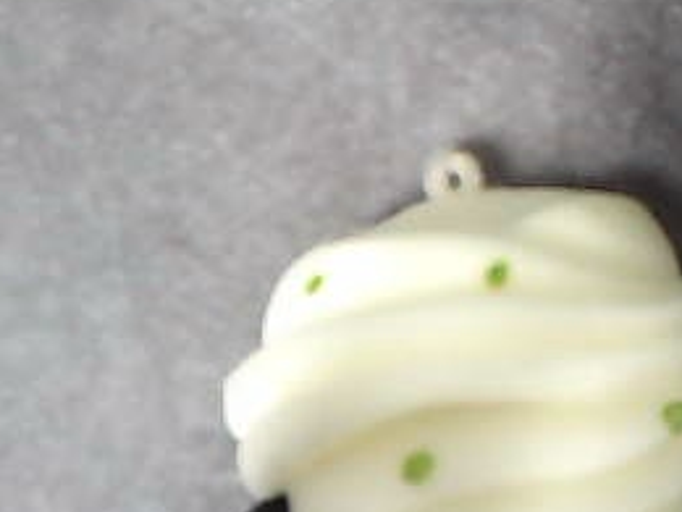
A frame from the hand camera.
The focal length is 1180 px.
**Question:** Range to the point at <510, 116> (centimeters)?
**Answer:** 12.6cm

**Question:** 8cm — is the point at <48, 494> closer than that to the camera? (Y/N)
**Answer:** N

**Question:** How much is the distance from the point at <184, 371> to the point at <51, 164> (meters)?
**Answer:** 0.028m

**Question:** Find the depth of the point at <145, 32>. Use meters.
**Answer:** 0.134m

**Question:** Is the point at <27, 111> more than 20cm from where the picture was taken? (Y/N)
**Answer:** N

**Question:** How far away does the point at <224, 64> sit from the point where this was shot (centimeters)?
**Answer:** 13.2cm

